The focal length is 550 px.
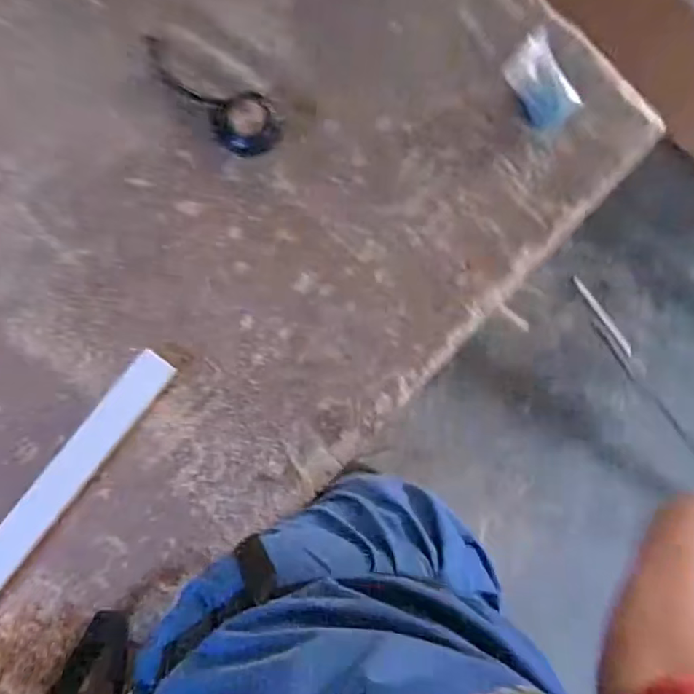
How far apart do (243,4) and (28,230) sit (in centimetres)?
33.6

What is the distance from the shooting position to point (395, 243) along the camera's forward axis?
610 mm

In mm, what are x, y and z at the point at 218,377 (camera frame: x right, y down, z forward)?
(-136, 32, 573)

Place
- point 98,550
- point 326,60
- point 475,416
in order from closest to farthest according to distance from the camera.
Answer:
1. point 98,550
2. point 326,60
3. point 475,416

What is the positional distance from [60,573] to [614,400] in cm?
134.5

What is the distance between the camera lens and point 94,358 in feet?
1.827

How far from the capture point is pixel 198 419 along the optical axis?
563 mm

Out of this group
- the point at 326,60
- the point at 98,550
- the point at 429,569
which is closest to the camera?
the point at 429,569

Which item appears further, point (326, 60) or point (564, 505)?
point (564, 505)

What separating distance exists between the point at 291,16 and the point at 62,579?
63.6 centimetres

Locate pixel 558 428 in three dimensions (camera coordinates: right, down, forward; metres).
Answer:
(0.540, 0.210, 1.424)

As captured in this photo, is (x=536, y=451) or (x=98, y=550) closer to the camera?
(x=98, y=550)

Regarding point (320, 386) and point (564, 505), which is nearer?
point (320, 386)

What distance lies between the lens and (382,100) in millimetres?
620

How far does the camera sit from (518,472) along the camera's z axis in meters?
1.421

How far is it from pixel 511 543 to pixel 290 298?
108.6 centimetres

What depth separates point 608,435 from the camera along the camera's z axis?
1439 mm

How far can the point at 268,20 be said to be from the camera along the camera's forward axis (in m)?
0.611

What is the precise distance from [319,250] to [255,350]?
5.04 inches

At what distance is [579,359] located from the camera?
144.6cm

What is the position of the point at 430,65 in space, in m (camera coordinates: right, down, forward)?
(0.092, -0.311, 0.626)

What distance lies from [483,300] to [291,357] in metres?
0.222

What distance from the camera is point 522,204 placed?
2.070 ft
